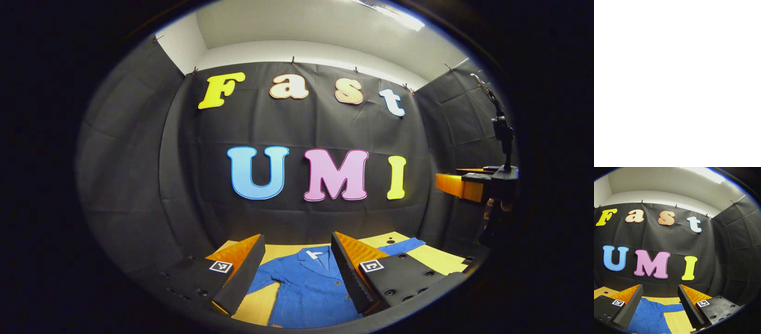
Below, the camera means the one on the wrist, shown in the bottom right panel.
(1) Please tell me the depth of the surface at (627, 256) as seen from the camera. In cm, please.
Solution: 68.0 centimeters or so.
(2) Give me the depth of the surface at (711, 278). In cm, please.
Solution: 97.7 centimeters or so.
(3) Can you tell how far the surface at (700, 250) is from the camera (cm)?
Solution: Somewhere near 99.5 centimeters.
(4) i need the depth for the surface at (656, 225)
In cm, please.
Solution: It's about 87.9 centimeters away.
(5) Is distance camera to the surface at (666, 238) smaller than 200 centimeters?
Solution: Yes
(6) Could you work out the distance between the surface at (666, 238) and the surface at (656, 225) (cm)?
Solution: The distance is about 24.3 centimeters.
